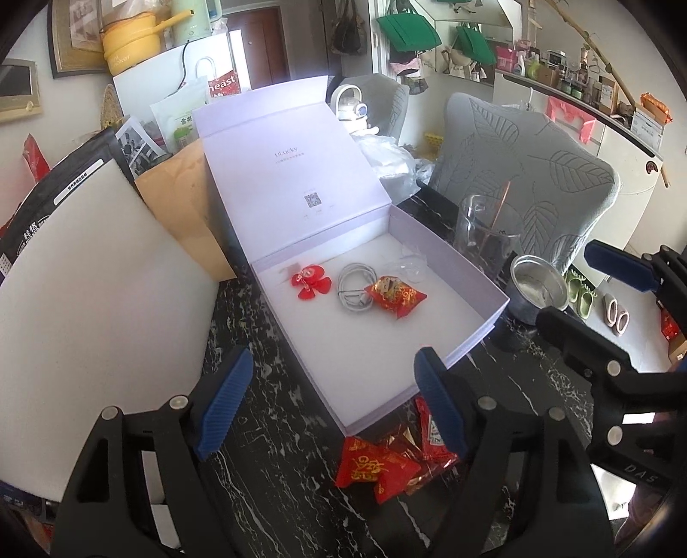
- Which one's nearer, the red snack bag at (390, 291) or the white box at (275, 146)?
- The red snack bag
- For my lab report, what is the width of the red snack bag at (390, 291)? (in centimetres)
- Approx. 3.9 centimetres
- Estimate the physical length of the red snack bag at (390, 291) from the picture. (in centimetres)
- Approx. 5.5 centimetres
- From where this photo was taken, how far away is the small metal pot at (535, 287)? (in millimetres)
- Approx. 303 millimetres
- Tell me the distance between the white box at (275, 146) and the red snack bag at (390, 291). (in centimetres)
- Approx. 26.6 centimetres
